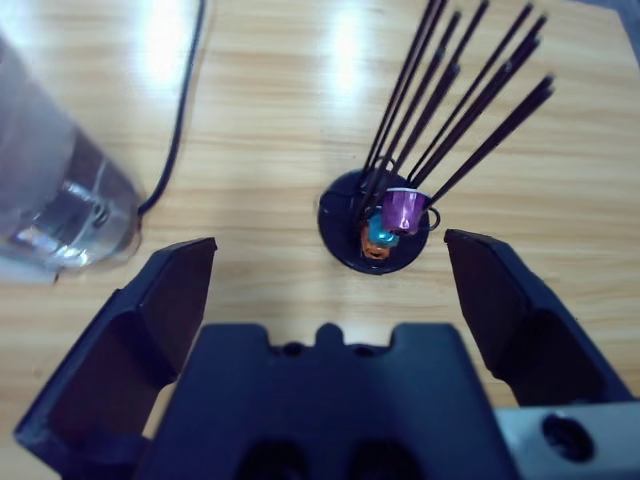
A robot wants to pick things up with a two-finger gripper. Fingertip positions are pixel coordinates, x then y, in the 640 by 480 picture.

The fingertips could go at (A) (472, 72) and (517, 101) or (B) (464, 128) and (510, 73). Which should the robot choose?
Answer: A

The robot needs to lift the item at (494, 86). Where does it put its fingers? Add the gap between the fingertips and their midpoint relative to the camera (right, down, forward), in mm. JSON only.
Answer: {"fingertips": [[429, 108], [541, 96]], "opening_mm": 68, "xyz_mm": [86, -81, 158]}

